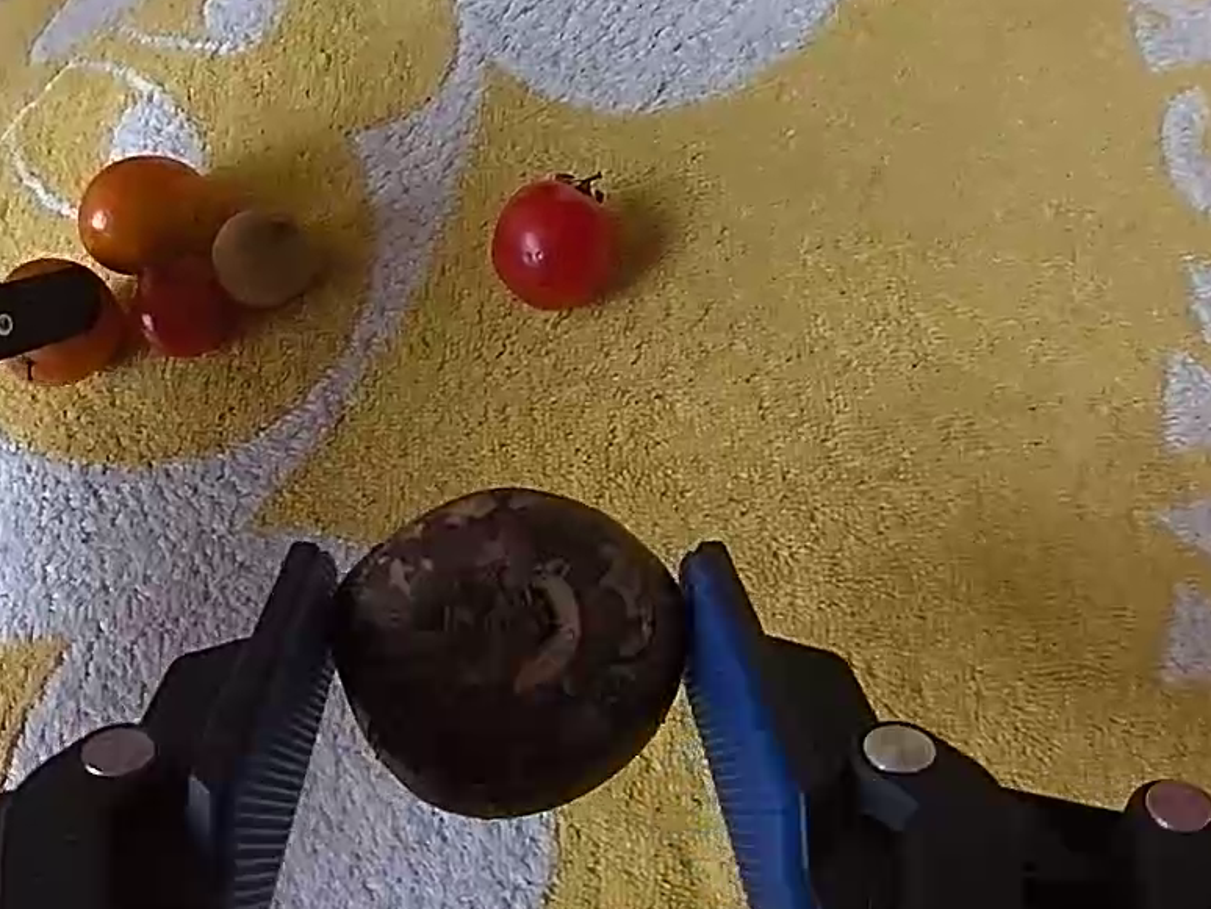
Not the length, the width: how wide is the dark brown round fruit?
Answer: 4.2 cm or so.
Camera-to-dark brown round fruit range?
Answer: That's 10.4 cm.
